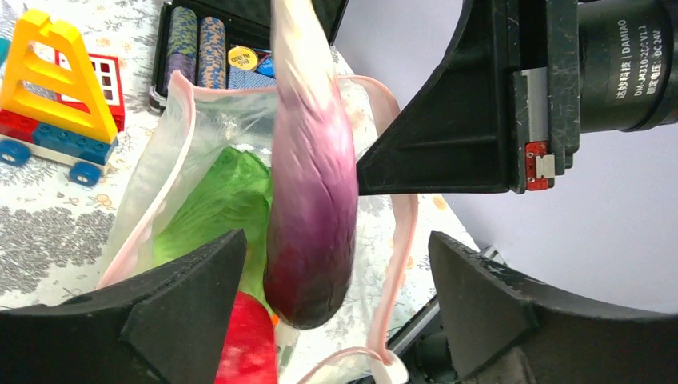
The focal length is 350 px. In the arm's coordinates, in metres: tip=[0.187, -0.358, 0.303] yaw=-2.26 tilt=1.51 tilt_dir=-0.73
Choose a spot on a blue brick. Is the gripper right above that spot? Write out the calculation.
Blue brick: at (53, 138)
Spot straight below the gripper: (335, 238)
Gap right in the image: about -0.190 m
Gap up in the image: about 0.176 m
Image right, in the arm's axes = (cos(yaw), sin(yaw)) = (cos(-2.26), sin(-2.26)) = (-0.636, -0.772)
Image up, in the arm's axes = (-sin(yaw), cos(yaw)) = (0.772, -0.636)
Move = gap right * image right + gap up * image up = -0.190 * (-0.636, -0.772) + 0.176 * (0.772, -0.636) = (0.257, 0.035) m
New position = tip + move = (0.187, -0.358) + (0.257, 0.035) = (0.444, -0.323) m
Distance to move = sqrt(0.257^2 + 0.035^2) = 0.259 m
Lined up (within 0.02 m)? 0.259 >= 0.02, so no
